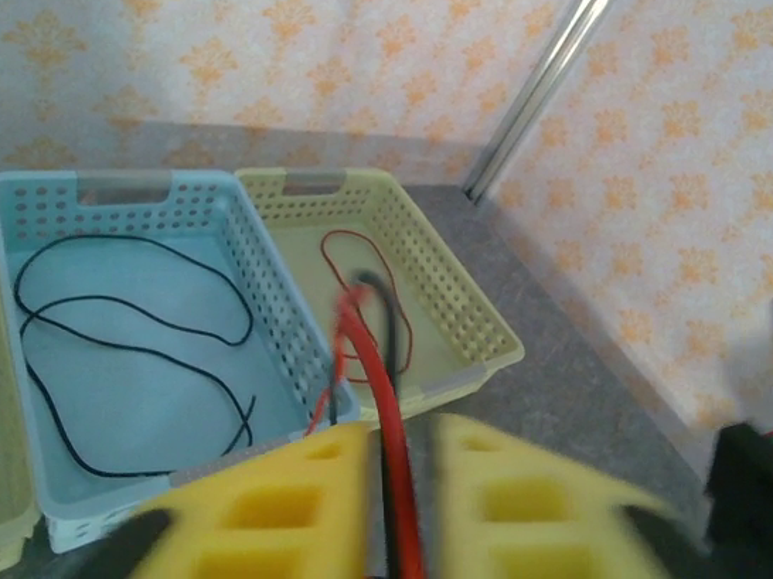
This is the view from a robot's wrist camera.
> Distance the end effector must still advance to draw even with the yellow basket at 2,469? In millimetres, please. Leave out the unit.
190
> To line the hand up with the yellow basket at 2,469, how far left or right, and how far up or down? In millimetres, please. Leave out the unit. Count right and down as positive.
-268, +224
